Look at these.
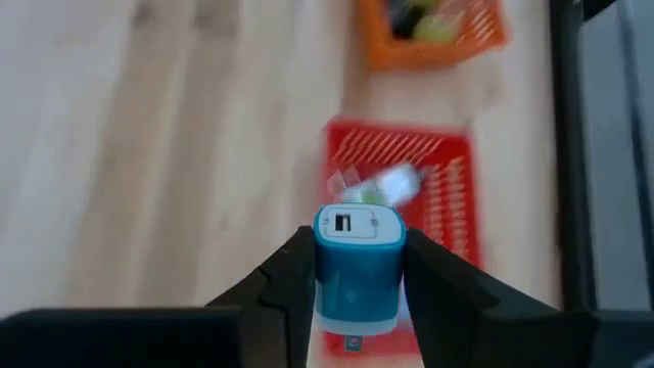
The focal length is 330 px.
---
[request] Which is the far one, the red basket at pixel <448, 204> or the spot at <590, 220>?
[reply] The spot at <590, 220>.
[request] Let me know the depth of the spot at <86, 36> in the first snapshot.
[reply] 25.2 cm.
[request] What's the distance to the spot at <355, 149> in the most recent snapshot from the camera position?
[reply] 25.4 cm.
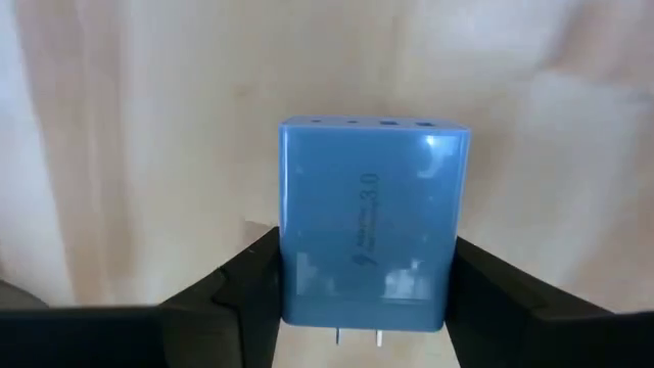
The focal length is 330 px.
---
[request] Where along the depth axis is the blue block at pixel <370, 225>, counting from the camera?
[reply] 8.1 cm.
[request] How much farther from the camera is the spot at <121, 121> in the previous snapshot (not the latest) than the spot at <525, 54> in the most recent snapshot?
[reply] 14.8 cm.
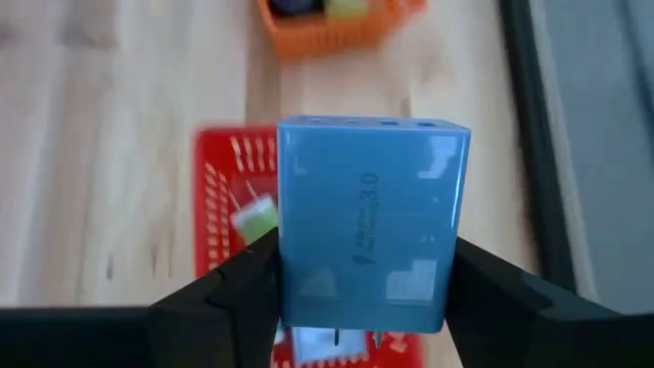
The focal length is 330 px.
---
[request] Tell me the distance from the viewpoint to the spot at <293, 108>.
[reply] 25.6 cm.
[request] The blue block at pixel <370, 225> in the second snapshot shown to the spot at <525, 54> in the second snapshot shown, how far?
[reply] 7.2 cm.
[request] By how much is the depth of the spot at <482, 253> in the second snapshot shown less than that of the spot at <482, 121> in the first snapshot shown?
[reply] 23.9 cm.
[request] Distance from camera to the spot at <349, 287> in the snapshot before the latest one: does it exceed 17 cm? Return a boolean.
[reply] False
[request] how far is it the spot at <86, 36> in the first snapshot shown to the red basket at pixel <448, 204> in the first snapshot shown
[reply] 31.0 cm.
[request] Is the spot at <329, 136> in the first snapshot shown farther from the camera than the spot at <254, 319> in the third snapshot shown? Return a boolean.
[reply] True
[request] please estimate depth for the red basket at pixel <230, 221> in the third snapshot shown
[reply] 20.3 cm.
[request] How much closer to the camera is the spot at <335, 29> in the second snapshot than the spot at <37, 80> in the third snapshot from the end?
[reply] 13.5 cm.
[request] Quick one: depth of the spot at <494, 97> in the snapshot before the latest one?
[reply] 10.6 cm.
